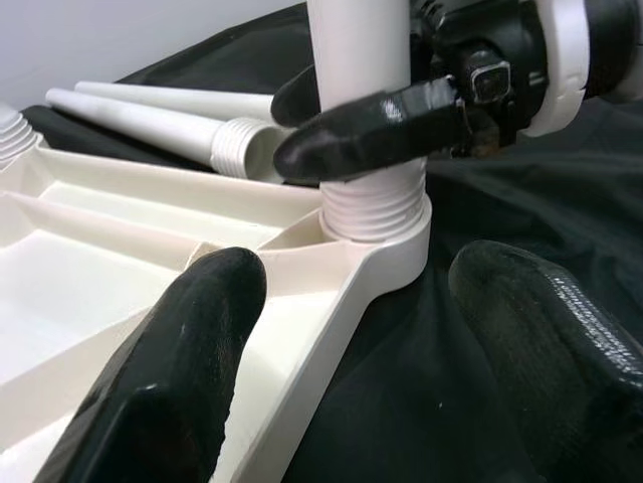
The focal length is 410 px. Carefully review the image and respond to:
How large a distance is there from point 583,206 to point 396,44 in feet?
0.47

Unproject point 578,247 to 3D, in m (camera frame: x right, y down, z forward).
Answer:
(0.120, 0.003, 0.196)

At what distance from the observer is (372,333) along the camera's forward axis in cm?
18.7

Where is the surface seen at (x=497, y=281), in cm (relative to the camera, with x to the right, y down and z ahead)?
(3.3, 0.8, 8.1)

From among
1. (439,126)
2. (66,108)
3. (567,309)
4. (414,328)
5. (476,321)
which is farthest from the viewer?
(66,108)

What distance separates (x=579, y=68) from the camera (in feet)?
0.41

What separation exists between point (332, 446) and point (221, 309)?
0.331 feet

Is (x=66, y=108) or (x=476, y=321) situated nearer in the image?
(x=476, y=321)

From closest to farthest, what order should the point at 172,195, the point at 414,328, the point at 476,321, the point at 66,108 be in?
1. the point at 476,321
2. the point at 414,328
3. the point at 172,195
4. the point at 66,108

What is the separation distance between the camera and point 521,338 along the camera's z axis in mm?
72

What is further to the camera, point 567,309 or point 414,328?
point 414,328

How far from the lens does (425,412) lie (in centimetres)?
15.5

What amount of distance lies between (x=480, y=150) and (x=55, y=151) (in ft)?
1.06

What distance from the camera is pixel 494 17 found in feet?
0.40

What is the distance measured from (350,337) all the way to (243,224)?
11.0 cm

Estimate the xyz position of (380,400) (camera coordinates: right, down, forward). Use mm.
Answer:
(21, 63, 161)

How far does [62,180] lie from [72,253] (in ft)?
0.36

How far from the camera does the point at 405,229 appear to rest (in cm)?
18.1

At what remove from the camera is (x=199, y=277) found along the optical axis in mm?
79

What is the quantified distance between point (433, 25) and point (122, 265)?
0.21 meters

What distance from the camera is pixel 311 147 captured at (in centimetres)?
14.0

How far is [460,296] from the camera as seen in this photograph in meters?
0.10
